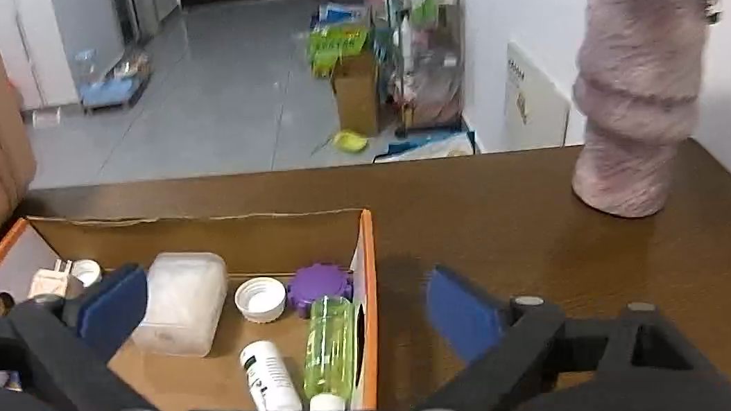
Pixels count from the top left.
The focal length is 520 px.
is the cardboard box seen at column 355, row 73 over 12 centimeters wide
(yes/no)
yes
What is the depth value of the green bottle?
34.8 centimeters
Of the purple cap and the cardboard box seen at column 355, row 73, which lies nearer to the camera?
the purple cap
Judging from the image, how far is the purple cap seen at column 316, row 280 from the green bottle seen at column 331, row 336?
7.5 centimeters
